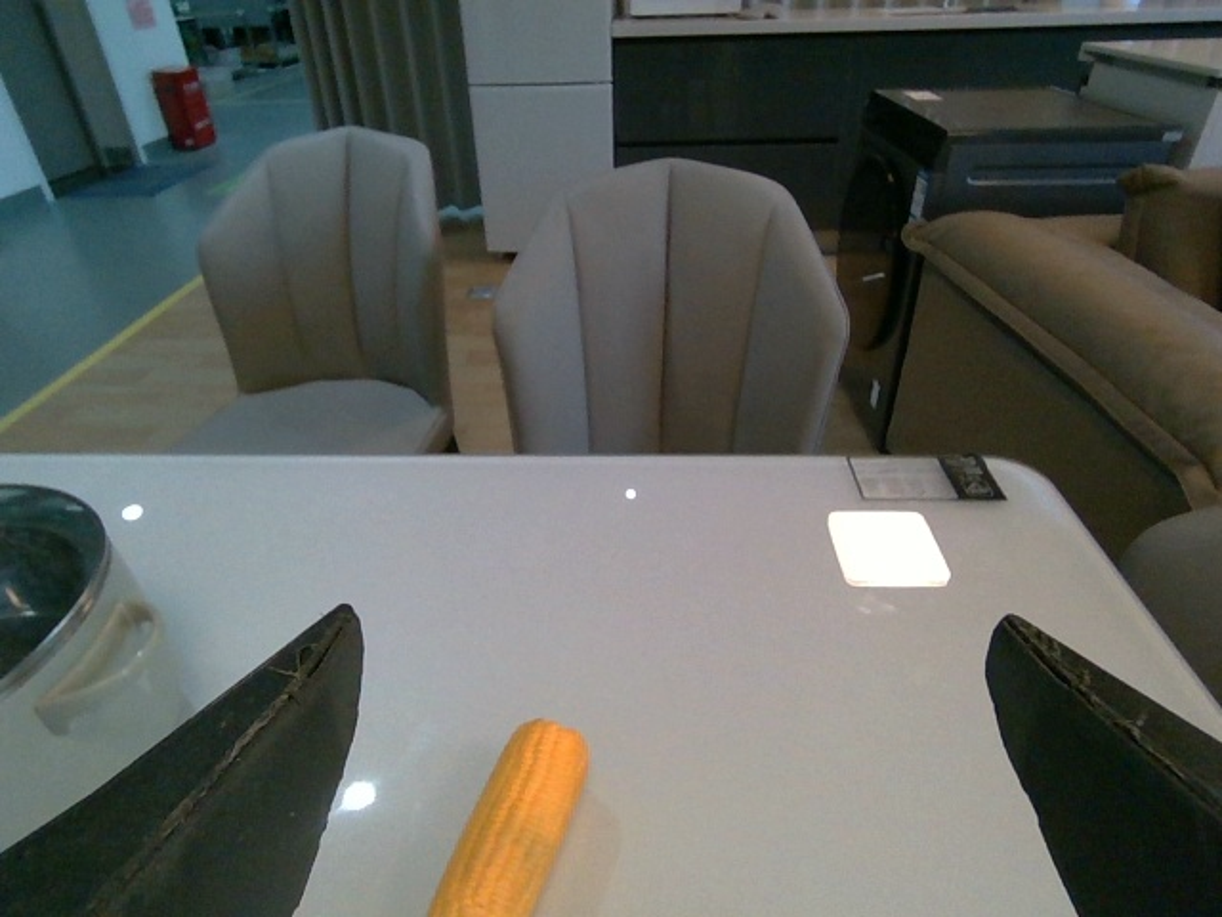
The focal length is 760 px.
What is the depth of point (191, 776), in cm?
6.9
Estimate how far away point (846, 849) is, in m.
0.43
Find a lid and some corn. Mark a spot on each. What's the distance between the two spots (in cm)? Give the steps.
Lid: pixel (52, 539), depth ≈ 45.0 cm
Corn: pixel (516, 830), depth ≈ 37.9 cm
Gap in the image plane ≈ 31.8 cm
Depth gap = 45.0 - 37.9 = 7.1 cm
Total distance = sqrt(gap in the image plane^2 + depth gap^2) = sqrt(31.8^2 + 7.1^2) = 32.6 cm
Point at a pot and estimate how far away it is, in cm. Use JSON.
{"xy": [90, 696], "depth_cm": 36.5}
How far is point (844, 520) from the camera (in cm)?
69.6
